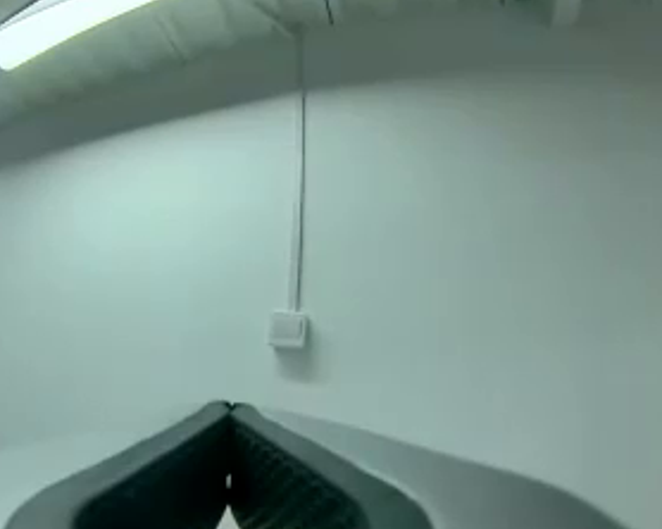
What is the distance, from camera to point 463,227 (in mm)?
922

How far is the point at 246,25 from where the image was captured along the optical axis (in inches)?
50.63

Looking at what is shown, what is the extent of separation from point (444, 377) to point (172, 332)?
2.285ft

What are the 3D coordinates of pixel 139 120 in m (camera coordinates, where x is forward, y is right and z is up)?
(1.309, -0.797, 0.623)

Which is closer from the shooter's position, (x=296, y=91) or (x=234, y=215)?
(x=234, y=215)

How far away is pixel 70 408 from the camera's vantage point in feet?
2.866

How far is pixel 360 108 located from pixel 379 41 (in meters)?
0.353

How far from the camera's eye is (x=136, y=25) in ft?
3.932

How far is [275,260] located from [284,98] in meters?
0.617

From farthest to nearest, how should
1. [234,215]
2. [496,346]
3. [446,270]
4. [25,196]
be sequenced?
[25,196], [234,215], [446,270], [496,346]

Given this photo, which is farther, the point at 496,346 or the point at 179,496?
the point at 496,346

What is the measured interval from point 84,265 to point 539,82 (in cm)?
165.0

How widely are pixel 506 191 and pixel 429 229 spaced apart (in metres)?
0.234

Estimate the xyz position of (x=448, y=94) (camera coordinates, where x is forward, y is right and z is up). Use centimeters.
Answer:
(108.6, 39.1, 52.2)

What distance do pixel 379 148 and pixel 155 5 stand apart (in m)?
1.098

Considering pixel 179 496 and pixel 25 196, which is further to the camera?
pixel 25 196

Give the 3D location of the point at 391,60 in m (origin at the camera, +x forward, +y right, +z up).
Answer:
(1.180, 0.241, 0.701)

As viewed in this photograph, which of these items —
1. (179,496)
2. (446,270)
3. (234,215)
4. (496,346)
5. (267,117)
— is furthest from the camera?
(267,117)

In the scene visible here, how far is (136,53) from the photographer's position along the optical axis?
4.364ft

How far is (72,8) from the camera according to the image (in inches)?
30.75

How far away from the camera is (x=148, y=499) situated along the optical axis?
0.218 ft

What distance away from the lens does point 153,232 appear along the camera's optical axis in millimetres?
1067

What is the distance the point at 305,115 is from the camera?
3.751ft
